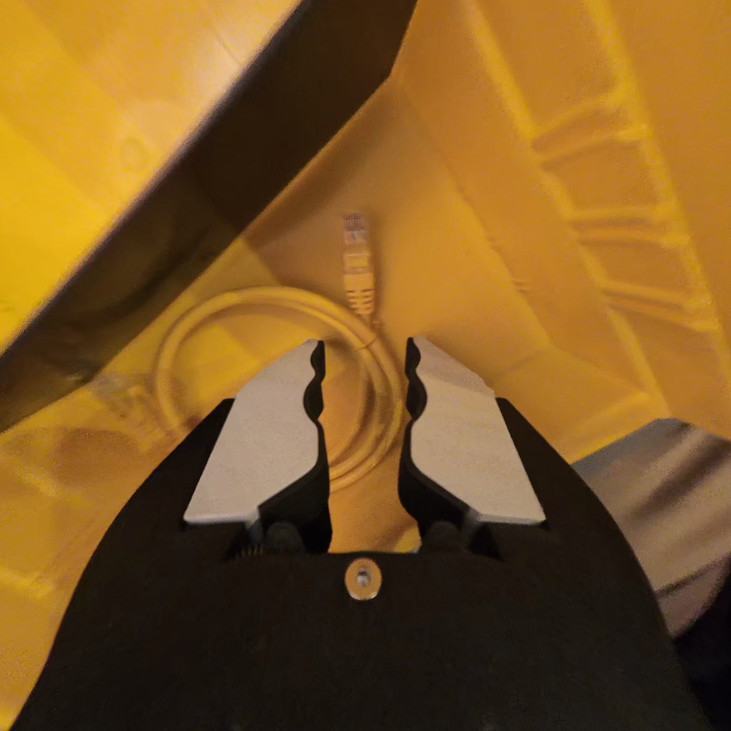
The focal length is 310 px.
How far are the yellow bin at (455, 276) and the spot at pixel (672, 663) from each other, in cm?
Roughly 12.8 cm

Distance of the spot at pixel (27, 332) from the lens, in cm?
Roughly 6.8 cm

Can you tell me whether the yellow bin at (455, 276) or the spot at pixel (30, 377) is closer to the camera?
The spot at pixel (30, 377)

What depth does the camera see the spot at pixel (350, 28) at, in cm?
Roughly 6.1 cm

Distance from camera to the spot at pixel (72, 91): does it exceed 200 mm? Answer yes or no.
No

